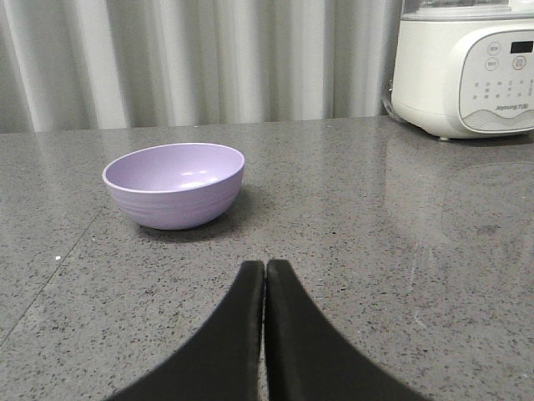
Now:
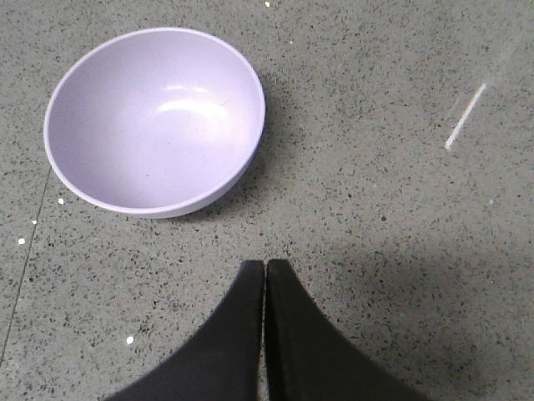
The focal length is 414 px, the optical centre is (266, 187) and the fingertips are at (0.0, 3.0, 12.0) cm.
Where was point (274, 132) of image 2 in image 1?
[252, 204]
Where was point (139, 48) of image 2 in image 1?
[170, 152]
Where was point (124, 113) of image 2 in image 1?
[152, 181]
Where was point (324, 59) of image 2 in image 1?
[285, 178]
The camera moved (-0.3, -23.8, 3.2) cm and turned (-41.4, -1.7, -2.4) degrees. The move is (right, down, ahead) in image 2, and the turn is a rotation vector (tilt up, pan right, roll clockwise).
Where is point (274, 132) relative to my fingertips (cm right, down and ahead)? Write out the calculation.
Match in image 1: (252, 204)
Lens distortion: small
Corrected for the turn = (252, 204) rotated by (41.4, 1.7, 2.4) degrees = (270, -149)
Disparity in y = -149 - 132 = -281 px
Pixels from centre = -149 - 187 = -336 px
Depth = (focal length · move down - pixels from centre · move ahead) / disparity = (414 · (-23.8) - (-336) · 3.2) / (-281) = (-9853.2 - (-1075.2)) / (-281) = -8778 / (-281) = 31.2 cm
Right of the camera = (x - centre x) · depth / focal length = (274 - 266) · 31.2 / 414 = 0.6 cm
Down from the camera = (y - centre y) · depth / focal length = (132 - 187) · 31.2 / 414 = -4.1 cm
From the fingertips = (right, down, depth) - fingertips = (0.6, -4.1, 31.2) - (0.0, 3.0, 12.0) = (0.6, -7.1, 19.2) cm
Between the fingers? no
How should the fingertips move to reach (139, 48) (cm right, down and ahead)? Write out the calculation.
Match in image 1: (170, 152)
Lens distortion: small
Corrected for the turn = (170, 152) rotated by (41.4, 1.7, 2.4) degrees = (155, -250)
Disparity in y = -250 - 48 = -298 px
Pixels from centre = -250 - 187 = -437 px
Depth = (focal length · move down - pixels from centre · move ahead) / disparity = (414 · (-23.8) - (-437) · 3.2) / (-298) = (-9853.2 - (-1398.4)) / (-298) = -8454.8 / (-298) = 28.4 cm
Right of the camera = (x - centre x) · depth / focal length = (139 - 266) · 28.4 / 414 = -8.7 cm
Down from the camera = (y - centre y) · depth / focal length = (48 - 187) · 28.4 / 414 = -9.5 cm
From the fingertips = (right, down, depth) - fingertips = (-8.7, -9.5, 28.4) - (0.0, 3.0, 12.0) = (-8.7, -12.5, 16.4) cm
Between the fingers? no
